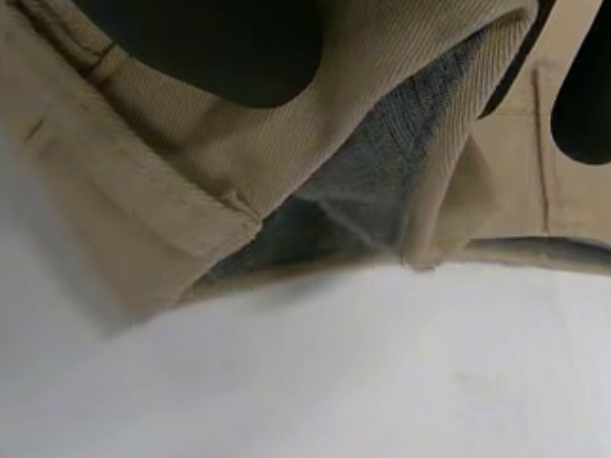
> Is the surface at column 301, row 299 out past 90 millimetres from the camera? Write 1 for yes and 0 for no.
1
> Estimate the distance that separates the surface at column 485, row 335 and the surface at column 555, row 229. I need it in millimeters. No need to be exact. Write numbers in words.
Forty-nine millimetres
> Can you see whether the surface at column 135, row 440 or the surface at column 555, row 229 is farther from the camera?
The surface at column 555, row 229
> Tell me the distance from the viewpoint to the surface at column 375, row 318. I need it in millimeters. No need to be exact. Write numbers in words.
Two hundred twenty millimetres
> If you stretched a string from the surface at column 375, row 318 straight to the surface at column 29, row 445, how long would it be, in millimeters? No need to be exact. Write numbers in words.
Ninety-six millimetres
